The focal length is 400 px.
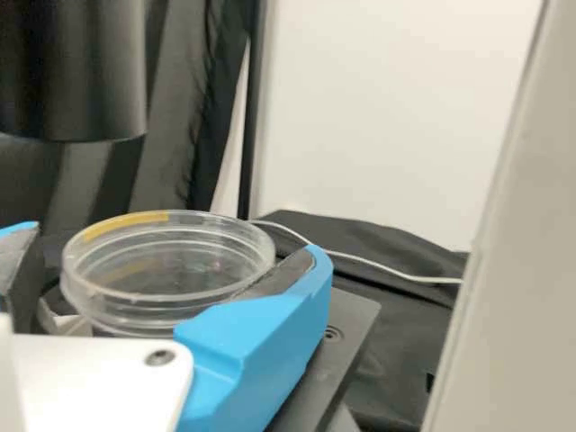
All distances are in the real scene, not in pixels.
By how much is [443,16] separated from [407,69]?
0.104 metres

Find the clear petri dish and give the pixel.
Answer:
[166,265]

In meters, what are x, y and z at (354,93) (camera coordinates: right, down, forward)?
(0.138, -0.253, 0.841)

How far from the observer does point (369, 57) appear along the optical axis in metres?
0.803

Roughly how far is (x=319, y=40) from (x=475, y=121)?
34.7 centimetres

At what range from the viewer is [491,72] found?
0.723 m

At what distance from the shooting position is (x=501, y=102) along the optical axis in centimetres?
73.4

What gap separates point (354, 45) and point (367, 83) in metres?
0.077

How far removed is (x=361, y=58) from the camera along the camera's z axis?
0.811 metres

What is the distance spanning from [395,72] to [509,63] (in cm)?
19.5

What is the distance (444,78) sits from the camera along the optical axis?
0.759m

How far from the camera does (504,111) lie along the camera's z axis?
73.7 cm

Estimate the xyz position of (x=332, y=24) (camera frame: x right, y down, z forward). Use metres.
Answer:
(0.089, -0.380, 0.812)

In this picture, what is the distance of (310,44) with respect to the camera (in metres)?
0.848

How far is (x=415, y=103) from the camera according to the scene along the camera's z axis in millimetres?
796
